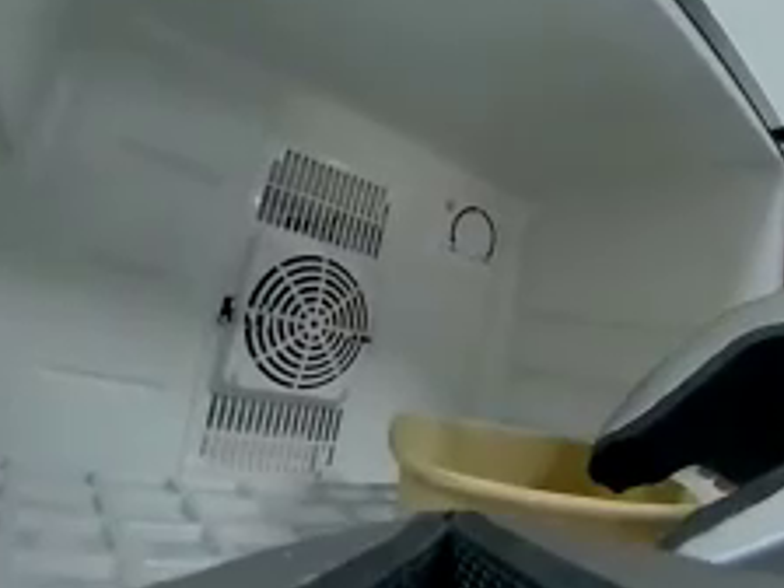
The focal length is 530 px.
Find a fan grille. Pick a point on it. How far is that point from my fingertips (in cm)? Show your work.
Where the fingertips would meet: at (469, 479), depth ≈ 11.0 cm
Fan grille: at (309, 306), depth ≈ 30.7 cm
Ahead = object depth - fingertip depth = 30.7 - 11.0 = 19.7 cm
Right of the fingertips ≈ -8.1 cm
Down from the fingertips ≈ -1.2 cm
Straight-line distance = √(ahead² + right² + down²) = √(19.7² + (-8.1)² + (-1.2)²) = 21.3 cm
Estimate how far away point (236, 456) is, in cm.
28.5
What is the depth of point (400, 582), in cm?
8.6
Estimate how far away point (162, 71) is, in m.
0.259
